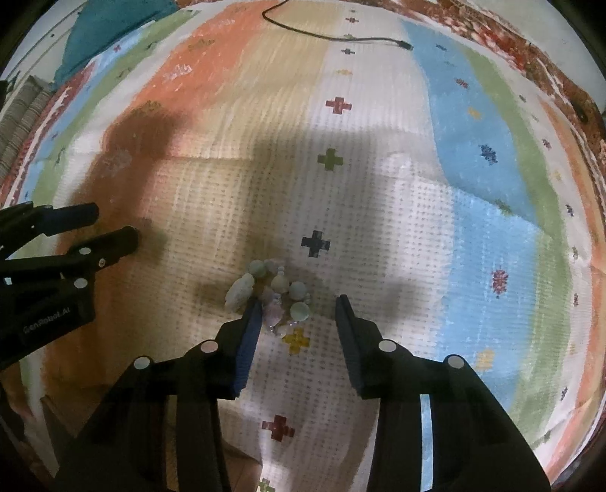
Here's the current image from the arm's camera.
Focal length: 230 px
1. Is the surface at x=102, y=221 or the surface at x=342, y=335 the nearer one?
The surface at x=342, y=335.
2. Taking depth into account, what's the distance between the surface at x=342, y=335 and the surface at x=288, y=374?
1.6 inches.
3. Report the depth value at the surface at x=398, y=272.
5.0 inches.
